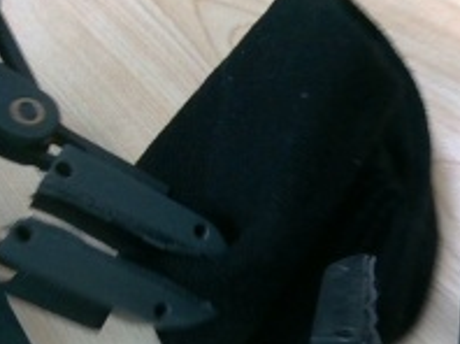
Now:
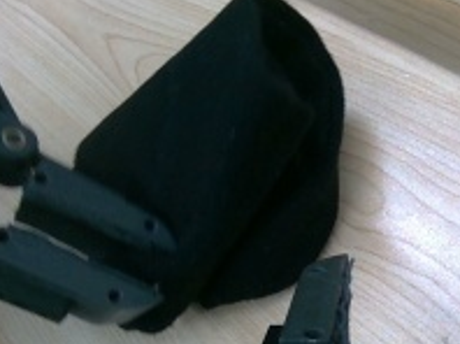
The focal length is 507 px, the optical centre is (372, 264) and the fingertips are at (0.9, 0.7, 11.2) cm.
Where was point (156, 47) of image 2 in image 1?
[255, 17]
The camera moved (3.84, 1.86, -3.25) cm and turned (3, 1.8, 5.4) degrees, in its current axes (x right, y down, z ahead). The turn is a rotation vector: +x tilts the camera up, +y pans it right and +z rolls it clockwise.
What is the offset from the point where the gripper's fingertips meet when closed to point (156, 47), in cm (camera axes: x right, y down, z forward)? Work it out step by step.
Same point in image 1: (255, 17)
Lens distortion: small
Corrected for the turn = (255, 17) rotated by (-3, -1.8, -5.4) degrees = (220, 60)
Shift in x = 220 − 156 = 64 px
Pixels from centre = 220 − 372 = -152 px
Depth = (focal length × move right − pixels from centre × move ahead) / shift = (507 × 3.84 − (-152) × (-3.25)) / 64 = (1946.88 − 494) / 64 = 1452.88 / 64 = 22.7 cm
Right of the camera = (x − centre x) × depth / focal length = (156 − 372) × 22.7 / 507 = -9.7 cm
Down from the camera = (y − centre y) × depth / focal length = (47 − 264) × 22.7 / 507 = -9.7 cm
From the fingertips = (right, down, depth) − fingertips = (-9.7, -9.7, 22.7) − (0.9, 0.7, 11.2) = (-10.6, -10.4, 11.5) cm
Would the fingertips close on that exact spot? no
